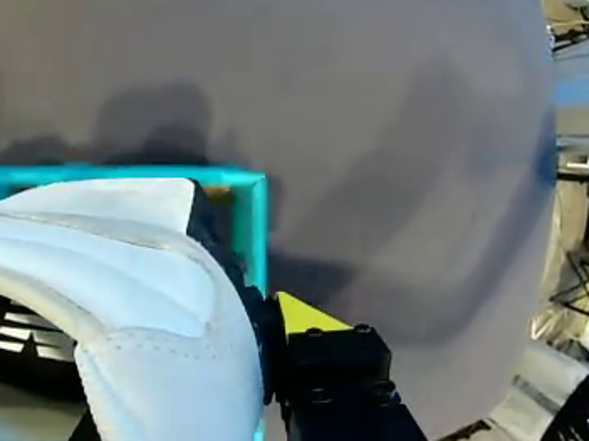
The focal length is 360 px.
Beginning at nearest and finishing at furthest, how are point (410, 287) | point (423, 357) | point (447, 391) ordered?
point (410, 287) < point (423, 357) < point (447, 391)

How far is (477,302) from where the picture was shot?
572 mm

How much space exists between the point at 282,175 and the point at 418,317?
32.2 centimetres

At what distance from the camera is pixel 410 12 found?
428 mm

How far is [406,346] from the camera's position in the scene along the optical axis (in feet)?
1.763

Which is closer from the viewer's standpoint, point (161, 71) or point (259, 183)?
point (259, 183)

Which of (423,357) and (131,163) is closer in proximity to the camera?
(131,163)

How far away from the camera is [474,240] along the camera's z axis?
0.537 meters

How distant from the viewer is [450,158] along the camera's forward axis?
1.608 ft

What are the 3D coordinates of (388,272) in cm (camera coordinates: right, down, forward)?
(13.4, 7.7, 49.3)

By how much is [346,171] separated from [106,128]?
0.294 meters

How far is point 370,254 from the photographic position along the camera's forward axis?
47.6cm

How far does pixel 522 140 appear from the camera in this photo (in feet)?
1.769

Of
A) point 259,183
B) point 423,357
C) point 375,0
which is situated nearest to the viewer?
point 259,183

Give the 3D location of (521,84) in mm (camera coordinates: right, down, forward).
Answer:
(425, -222, 519)

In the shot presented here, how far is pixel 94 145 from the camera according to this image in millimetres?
348

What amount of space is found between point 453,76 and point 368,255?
295mm

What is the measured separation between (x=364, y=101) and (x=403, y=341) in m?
0.371

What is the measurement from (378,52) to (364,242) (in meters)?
0.253

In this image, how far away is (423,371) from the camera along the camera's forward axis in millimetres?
567

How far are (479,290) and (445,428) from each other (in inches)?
13.80

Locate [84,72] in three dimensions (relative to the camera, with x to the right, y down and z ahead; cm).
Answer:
(-23.7, -16.2, 32.6)
